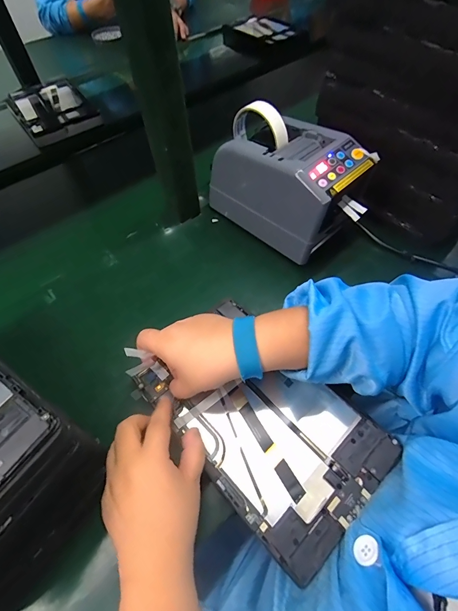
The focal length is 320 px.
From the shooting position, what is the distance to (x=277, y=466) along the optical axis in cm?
29.8

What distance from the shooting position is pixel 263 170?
0.392 metres

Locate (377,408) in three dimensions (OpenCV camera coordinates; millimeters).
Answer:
(212, 147, 457)

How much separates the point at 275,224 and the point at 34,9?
134.1cm

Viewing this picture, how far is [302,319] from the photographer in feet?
0.924

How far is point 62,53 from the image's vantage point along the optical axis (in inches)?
49.14

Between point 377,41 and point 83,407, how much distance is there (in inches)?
21.10

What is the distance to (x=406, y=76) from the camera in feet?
1.211

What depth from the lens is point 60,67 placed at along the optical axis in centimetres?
128.2

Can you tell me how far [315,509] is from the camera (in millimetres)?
277

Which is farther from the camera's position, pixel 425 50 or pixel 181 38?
pixel 181 38

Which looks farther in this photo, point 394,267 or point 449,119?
point 394,267

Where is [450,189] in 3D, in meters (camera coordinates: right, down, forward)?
(0.276, -0.145, 0.400)

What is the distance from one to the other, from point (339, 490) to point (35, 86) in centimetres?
107.8

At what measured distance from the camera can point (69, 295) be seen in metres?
0.445

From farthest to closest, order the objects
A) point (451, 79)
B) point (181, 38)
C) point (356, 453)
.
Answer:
point (181, 38) > point (451, 79) > point (356, 453)

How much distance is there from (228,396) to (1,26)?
1.005 meters

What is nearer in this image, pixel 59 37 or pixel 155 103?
pixel 155 103

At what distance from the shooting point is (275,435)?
31.2cm

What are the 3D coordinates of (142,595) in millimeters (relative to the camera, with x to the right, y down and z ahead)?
(-60, 201, 222)

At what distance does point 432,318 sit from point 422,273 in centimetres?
21.3

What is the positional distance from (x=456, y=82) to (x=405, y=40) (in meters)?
0.075

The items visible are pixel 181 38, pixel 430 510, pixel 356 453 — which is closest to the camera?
pixel 430 510
